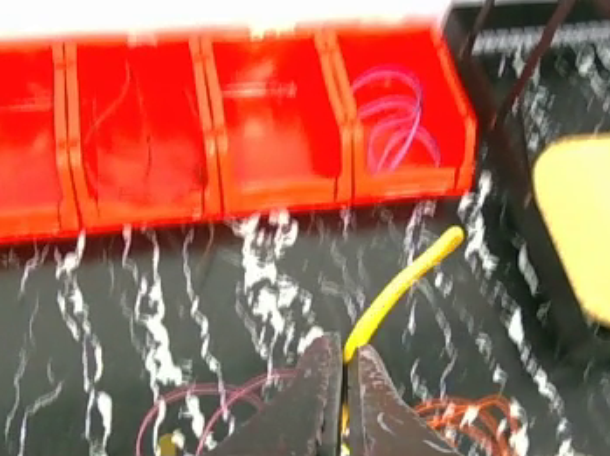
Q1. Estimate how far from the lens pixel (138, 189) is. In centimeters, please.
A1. 65.6 centimeters

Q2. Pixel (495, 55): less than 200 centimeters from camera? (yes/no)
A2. yes

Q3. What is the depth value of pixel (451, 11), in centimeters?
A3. 74.4 centimeters

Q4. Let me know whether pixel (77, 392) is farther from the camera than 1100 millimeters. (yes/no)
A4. no

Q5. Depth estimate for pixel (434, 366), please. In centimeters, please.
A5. 59.7 centimeters

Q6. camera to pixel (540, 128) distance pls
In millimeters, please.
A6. 754 millimeters

